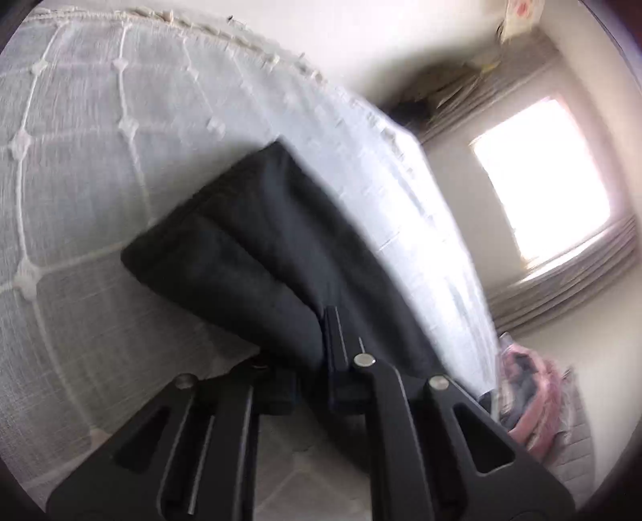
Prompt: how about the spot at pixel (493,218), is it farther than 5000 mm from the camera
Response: no

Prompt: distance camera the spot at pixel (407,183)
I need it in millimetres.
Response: approximately 569 mm

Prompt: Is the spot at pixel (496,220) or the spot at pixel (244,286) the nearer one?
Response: the spot at pixel (244,286)

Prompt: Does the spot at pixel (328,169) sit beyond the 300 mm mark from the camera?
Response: no

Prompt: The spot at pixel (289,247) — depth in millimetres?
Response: approximately 123 mm

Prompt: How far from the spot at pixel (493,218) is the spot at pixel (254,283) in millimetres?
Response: approximately 2549 mm

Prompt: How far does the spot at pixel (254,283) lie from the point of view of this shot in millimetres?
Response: approximately 95 mm

